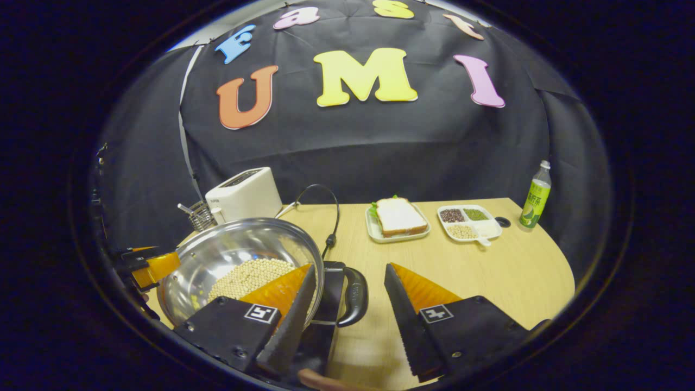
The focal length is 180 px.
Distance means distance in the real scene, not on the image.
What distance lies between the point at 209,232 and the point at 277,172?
46.1 centimetres

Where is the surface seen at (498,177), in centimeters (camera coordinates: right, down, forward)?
(65.3, -10.9, 55.0)

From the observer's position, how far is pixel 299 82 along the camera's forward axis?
0.50 m

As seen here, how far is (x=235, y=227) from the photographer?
0.819ft

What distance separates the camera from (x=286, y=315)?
7.0 centimetres

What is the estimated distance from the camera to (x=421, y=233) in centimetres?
37.5

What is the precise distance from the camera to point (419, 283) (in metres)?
0.10

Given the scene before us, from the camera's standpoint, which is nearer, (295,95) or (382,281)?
(382,281)

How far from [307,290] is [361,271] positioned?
0.23 meters

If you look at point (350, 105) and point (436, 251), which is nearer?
point (436, 251)

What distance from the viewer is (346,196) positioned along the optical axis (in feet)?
2.24

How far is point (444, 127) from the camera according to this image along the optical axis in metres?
0.52

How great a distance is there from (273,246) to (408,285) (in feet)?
0.72

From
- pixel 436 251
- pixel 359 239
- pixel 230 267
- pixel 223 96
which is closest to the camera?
pixel 230 267

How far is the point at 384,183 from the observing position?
2.115 feet

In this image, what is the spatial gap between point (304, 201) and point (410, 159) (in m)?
0.46

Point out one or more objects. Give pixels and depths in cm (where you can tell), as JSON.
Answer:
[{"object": "sandwich plate", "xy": [399, 217], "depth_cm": 40.4}, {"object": "wooden table", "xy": [488, 277]}, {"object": "pot", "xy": [228, 252], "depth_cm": 24.0}, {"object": "green bottle", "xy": [535, 195]}, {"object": "cooktop", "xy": [326, 304]}, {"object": "divided dish", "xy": [469, 221], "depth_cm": 36.5}]

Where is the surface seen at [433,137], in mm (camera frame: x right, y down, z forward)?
(304, -254, 541)
